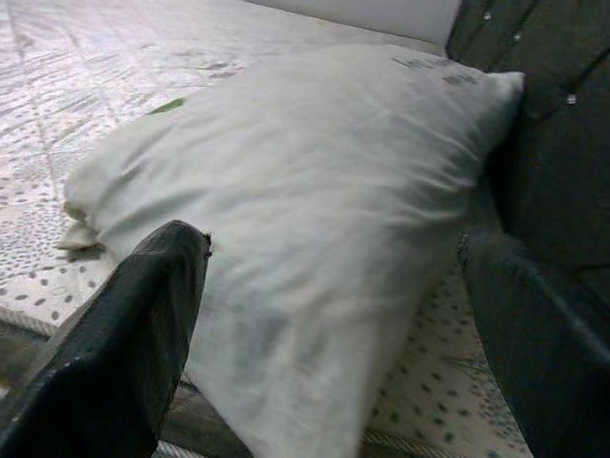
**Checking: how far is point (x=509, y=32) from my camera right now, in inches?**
Roughly 27.8 in.

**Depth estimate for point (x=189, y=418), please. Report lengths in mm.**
Roughly 299 mm.

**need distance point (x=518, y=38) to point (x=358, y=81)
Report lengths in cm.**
Roughly 43.7 cm.

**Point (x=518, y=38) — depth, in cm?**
Roughly 65.7 cm.

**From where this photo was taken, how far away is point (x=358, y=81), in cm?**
Roughly 38.8 cm.

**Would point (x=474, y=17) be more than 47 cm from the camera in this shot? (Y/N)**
Y.

